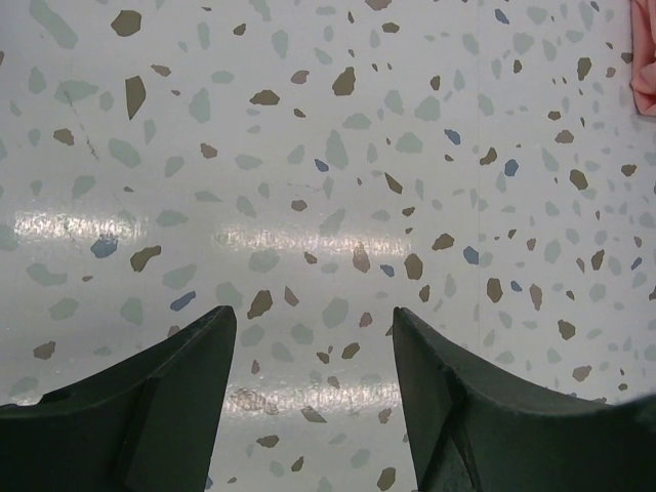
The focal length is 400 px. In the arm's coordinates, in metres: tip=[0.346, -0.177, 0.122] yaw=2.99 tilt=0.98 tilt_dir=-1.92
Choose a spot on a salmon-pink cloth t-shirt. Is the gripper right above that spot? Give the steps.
Salmon-pink cloth t-shirt: at (641, 92)
Spot straight below the gripper: (270, 305)
Gap right in the image ≈ 0.334 m
Gap up in the image ≈ 0.193 m
Image right, in the arm's axes = (cos(yaw), sin(yaw)) = (cos(2.99), sin(2.99)) = (-0.989, 0.151)
Image up, in the arm's axes = (-sin(yaw), cos(yaw)) = (-0.151, -0.989)
Move = gap right · image right + gap up · image up = 0.334 · (-0.989, 0.151) + 0.193 · (-0.151, -0.989) = (-0.359, -0.140) m
New position = tip + move = (0.346, -0.177) + (-0.359, -0.140) = (-0.013, -0.317) m
Distance to move = √((-0.359)² + (-0.140)²) = 0.385 m
Lined up (within 0.02 m)? 0.385 ≥ 0.02, so no
